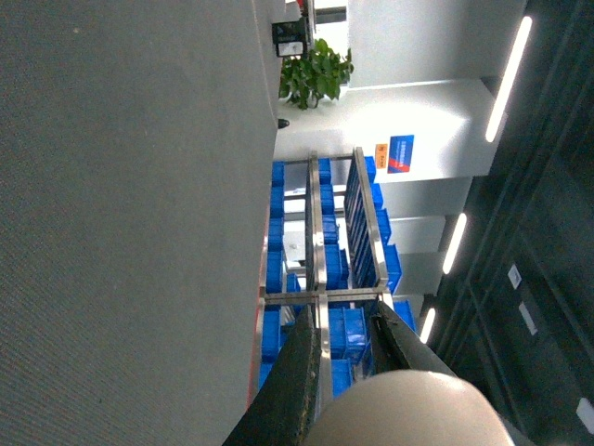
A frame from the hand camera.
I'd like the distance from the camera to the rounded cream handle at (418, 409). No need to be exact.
I'd say 7cm.
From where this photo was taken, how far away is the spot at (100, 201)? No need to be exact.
Its depth is about 26cm.
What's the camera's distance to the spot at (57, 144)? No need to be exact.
That's 22cm.
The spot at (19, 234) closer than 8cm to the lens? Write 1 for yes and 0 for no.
0
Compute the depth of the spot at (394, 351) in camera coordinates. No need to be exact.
Maybe 8cm.
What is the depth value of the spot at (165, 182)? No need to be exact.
It's roughly 38cm from the lens.
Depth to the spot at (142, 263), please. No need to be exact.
About 33cm.
